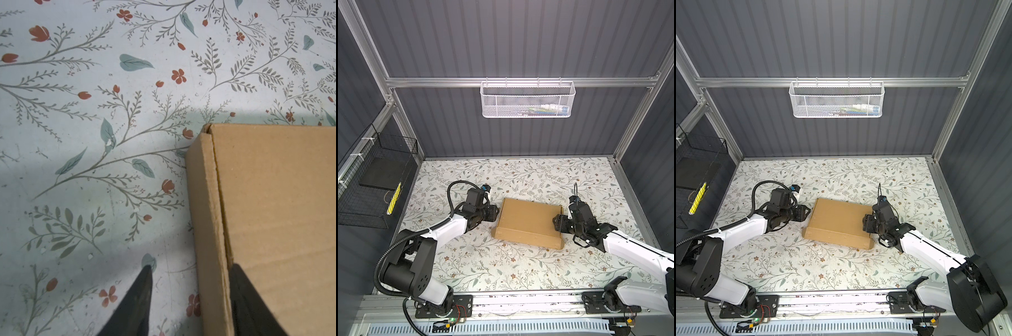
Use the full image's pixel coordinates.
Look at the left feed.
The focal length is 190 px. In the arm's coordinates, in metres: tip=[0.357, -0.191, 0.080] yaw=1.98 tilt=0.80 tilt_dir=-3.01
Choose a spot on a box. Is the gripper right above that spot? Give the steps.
Box: pixel (329, 218)
Going straight down, the gripper lands at: (166, 258)
Error right in the picture: about 0.118 m
Error up in the picture: about 0.028 m
Picture right, in the arm's axes = (cos(yaw), sin(yaw)) = (cos(1.98), sin(1.98)) = (-0.398, 0.917)
Picture up, in the arm's axes = (-sin(yaw), cos(yaw)) = (-0.917, -0.398)
Move = error right * picture right + error up * picture up = 0.118 * (-0.398, 0.917) + 0.028 * (-0.917, -0.398) = (-0.073, 0.097) m
Target = tip + move = (0.357, -0.191) + (-0.073, 0.097) = (0.284, -0.094) m
Distance to move = sqrt((-0.073)^2 + 0.097^2) = 0.121 m
Lined up (within 0.02 m)? 0.121 >= 0.02, so no
